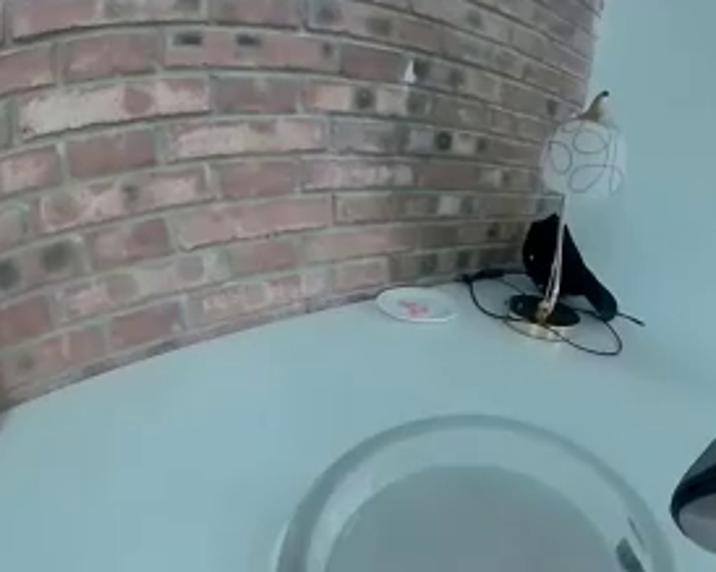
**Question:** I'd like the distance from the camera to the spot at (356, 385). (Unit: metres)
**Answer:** Around 0.500 metres.

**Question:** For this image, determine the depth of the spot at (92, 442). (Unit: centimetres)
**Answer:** It's roughly 41.0 centimetres from the lens.

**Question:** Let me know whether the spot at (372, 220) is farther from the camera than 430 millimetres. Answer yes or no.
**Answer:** yes

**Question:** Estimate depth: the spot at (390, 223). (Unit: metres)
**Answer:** 0.742 metres or so.

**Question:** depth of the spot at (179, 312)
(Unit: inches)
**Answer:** That's 23.2 inches.

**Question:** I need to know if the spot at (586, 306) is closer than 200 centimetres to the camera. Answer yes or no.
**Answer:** yes

